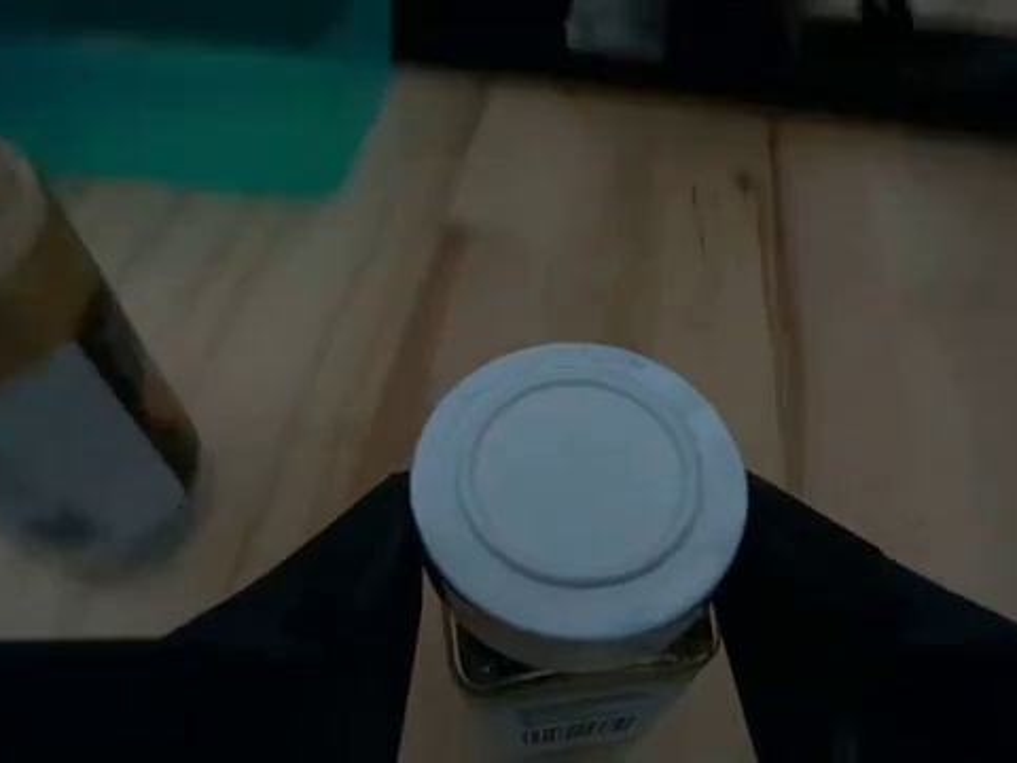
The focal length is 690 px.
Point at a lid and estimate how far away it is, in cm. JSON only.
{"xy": [581, 490], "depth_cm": 8.8}
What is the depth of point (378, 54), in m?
0.327
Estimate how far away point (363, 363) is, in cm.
25.1
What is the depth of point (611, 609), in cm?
8.1
